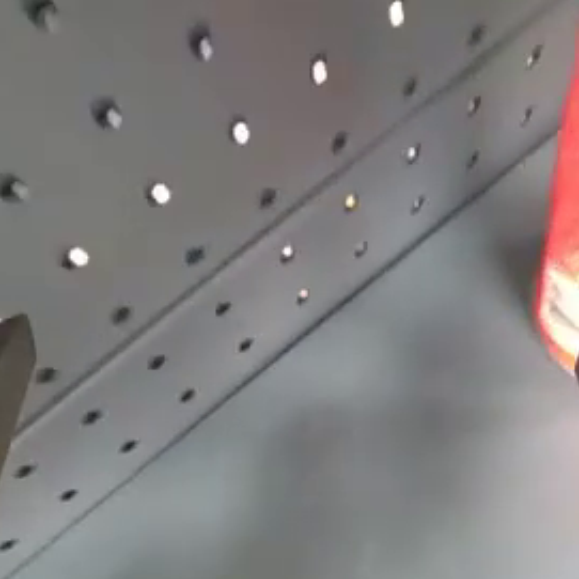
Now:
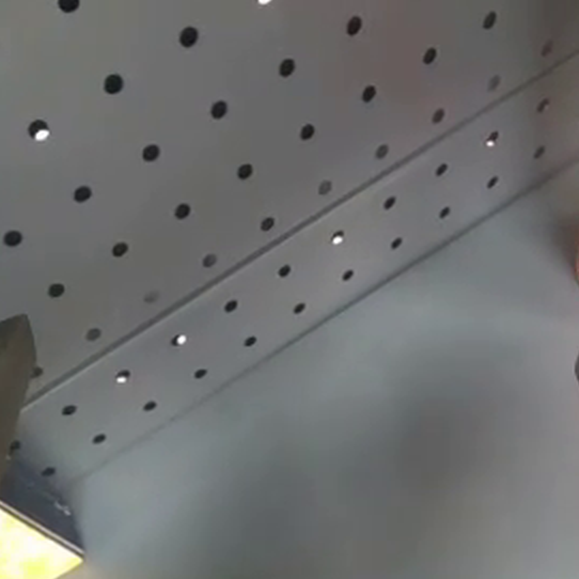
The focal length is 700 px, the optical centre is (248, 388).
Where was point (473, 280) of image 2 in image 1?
[462, 289]
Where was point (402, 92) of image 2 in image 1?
[362, 59]
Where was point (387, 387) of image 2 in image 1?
[370, 443]
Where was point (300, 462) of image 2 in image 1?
[269, 555]
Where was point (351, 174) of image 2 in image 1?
[300, 175]
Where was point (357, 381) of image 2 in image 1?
[331, 437]
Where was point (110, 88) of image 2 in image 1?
out of view
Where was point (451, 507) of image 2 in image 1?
out of view
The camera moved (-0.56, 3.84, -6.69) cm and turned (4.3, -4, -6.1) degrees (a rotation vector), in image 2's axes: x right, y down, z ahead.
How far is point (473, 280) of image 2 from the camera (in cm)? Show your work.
Same point in image 1: (462, 289)
Lens distortion: small
With the camera's turn undone = (462, 289) rotated by (-4.3, 4, 6.1) degrees = (522, 367)
Disparity in y = 367 - 280 = 87 px
Pixels from centre = 367 - 388 = -21 px
Depth = (focal length * move down - pixels from centre * move ahead) / disparity = (700 * 3.84 - (-21) * (-6.69)) / 87 = (2688 - 140.49) / 87 = 2547.51 / 87 = 29.3 cm
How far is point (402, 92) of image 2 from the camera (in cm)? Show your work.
Same point in image 1: (362, 59)
Lens distortion: small
With the camera's turn undone = (362, 59) rotated by (-4.3, 4, 6.1) degrees = (440, 133)
Disparity in y = 133 - 92 = 41 px
Pixels from centre = 133 - 388 = -255 px
Depth = (focal length * move down - pixels from centre * move ahead) / disparity = (700 * 3.84 - (-255) * (-6.69)) / 41 = (2688 - 1705.95) / 41 = 982.05 / 41 = 24.0 cm
